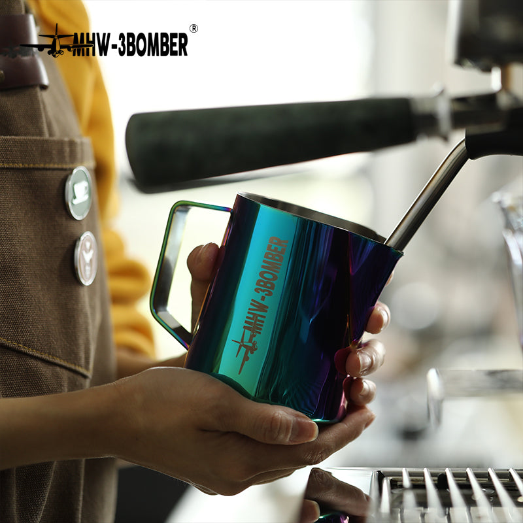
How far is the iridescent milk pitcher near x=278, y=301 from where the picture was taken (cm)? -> Roughly 44.0 cm.
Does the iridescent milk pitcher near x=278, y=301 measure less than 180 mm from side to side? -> Yes.
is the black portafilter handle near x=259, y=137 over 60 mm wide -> No.
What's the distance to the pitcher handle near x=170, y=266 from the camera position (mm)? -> Roughly 507 mm.
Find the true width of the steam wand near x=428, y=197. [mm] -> Roughly 9 mm.
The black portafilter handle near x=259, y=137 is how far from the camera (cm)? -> Roughly 42.3 cm.
